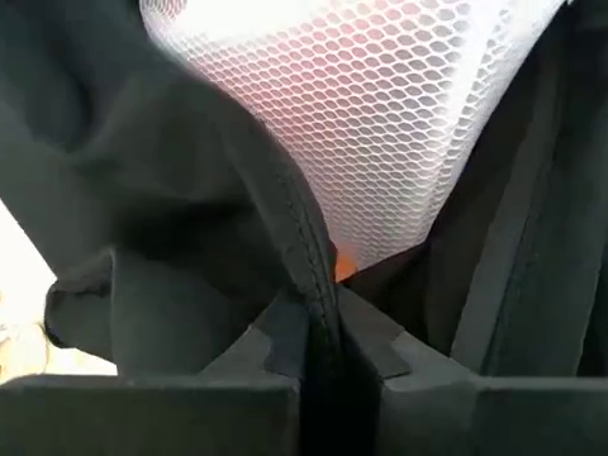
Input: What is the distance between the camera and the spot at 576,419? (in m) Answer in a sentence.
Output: The spot at 576,419 has a depth from the camera of 0.037 m.
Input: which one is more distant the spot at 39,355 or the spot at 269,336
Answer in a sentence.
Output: Given the spot at 39,355 and the spot at 269,336, the farther one from the lens is the spot at 39,355.
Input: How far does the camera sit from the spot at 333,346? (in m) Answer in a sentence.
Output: Judging by eye, the spot at 333,346 is 0.080 m from the camera.
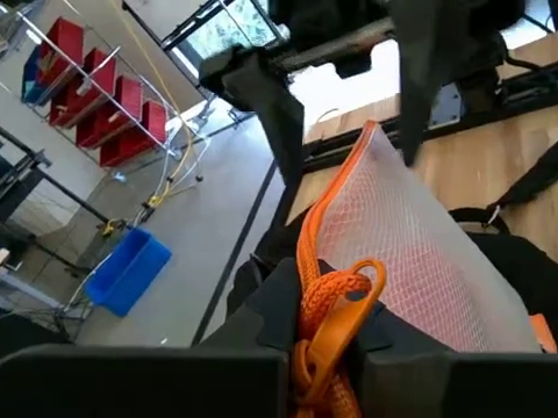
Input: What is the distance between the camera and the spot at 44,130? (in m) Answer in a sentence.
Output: The spot at 44,130 has a depth from the camera of 3.999 m.
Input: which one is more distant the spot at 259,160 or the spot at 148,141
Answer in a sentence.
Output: Given the spot at 259,160 and the spot at 148,141, the farther one from the lens is the spot at 148,141.
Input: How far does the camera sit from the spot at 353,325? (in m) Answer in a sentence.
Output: Judging by eye, the spot at 353,325 is 0.066 m from the camera.
